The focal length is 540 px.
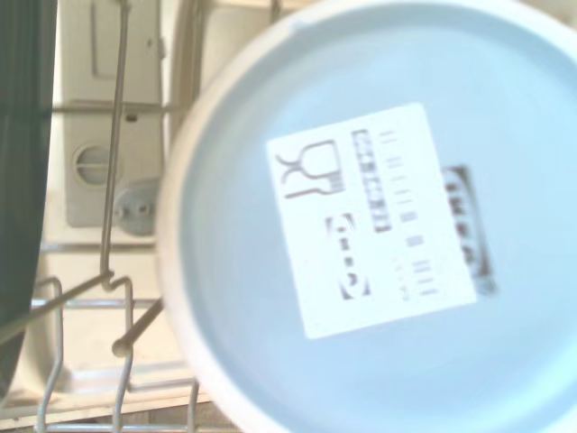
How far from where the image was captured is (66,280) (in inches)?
17.92

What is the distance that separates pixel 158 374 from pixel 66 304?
99 mm

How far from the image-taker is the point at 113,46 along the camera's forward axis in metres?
0.437

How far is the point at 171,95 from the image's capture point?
1.517 feet

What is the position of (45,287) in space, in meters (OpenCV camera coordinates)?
(-0.207, 0.056, 0.451)

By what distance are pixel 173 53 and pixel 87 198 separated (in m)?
0.143

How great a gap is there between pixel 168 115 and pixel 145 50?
0.054 meters

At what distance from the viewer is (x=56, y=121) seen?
43.9cm

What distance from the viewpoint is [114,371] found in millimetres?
462

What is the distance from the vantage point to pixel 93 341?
45.7 centimetres

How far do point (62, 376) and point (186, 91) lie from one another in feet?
0.853

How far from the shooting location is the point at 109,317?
45.8 cm

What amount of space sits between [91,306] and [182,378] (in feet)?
0.333

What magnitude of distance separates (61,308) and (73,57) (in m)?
0.203

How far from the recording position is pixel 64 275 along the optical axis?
1.491ft

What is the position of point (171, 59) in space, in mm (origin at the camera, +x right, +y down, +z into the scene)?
(-106, -136, 463)

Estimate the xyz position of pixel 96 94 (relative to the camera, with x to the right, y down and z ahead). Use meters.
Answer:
(-0.160, -0.101, 0.438)

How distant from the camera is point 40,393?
0.440 m
